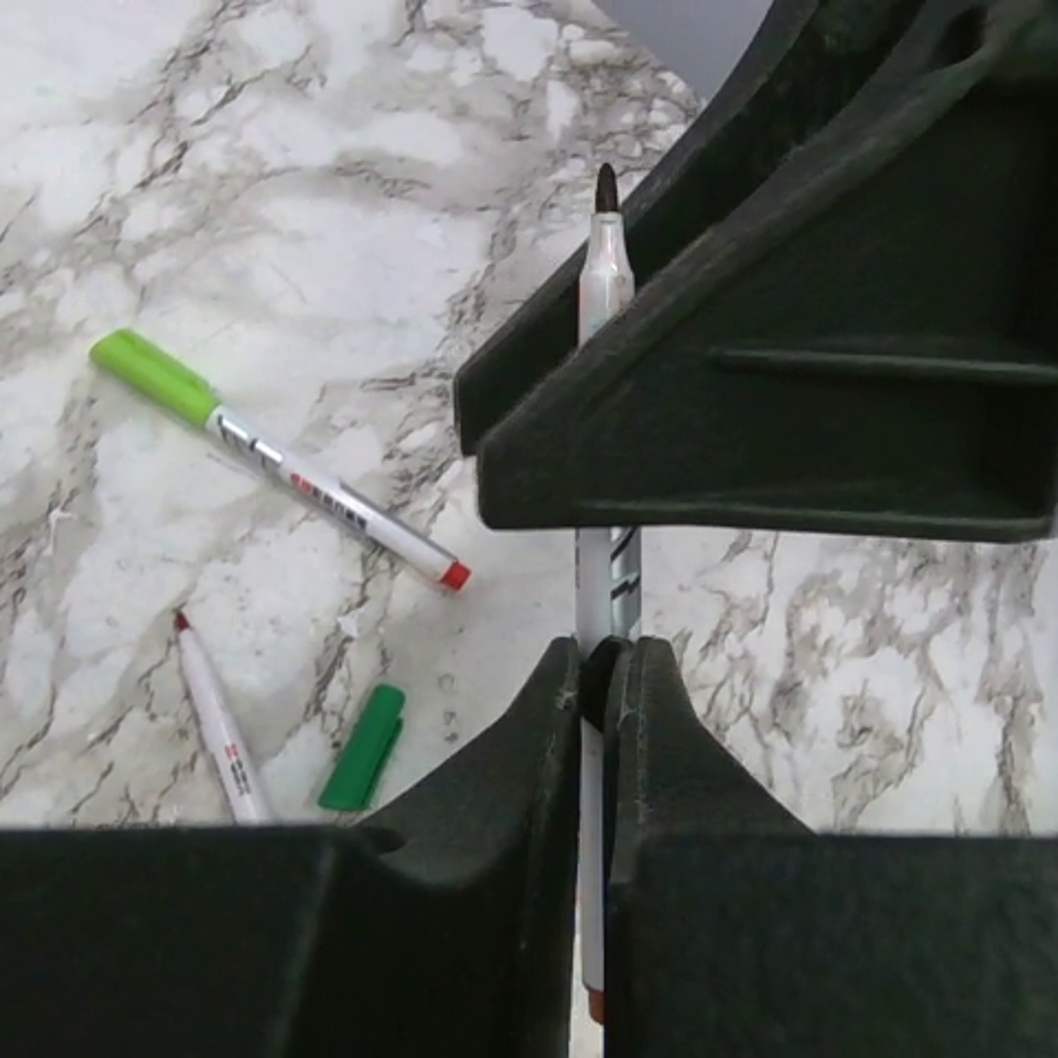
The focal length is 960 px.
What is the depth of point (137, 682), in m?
0.278
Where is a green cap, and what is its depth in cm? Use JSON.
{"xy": [126, 353], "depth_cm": 30.6}
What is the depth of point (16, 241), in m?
0.315
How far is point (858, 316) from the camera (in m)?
0.129
